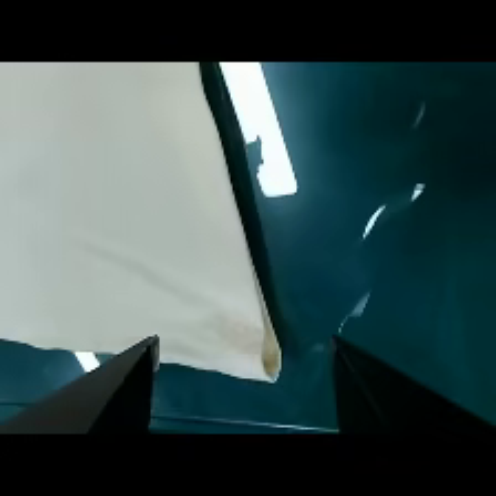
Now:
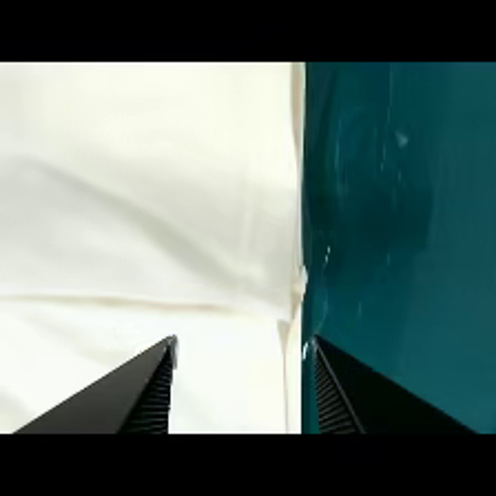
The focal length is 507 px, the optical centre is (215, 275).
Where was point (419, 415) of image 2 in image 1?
on the gripper
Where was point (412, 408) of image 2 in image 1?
on the gripper
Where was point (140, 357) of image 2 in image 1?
on the gripper
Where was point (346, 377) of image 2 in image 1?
on the gripper
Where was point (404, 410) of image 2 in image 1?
on the gripper
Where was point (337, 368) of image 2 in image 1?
on the gripper
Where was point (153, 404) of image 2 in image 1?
on the gripper
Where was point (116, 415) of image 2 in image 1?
on the gripper
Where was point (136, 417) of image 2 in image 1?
on the gripper
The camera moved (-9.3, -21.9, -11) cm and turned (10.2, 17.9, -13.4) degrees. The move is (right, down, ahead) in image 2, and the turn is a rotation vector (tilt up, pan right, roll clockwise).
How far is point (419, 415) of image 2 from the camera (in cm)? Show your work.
Match in image 1: it moves with the camera, so can't triangulate
Estimated depth ≈ 10.8 cm
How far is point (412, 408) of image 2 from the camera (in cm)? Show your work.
Match in image 1: it moves with the camera, so can't triangulate
Estimated depth ≈ 11.1 cm
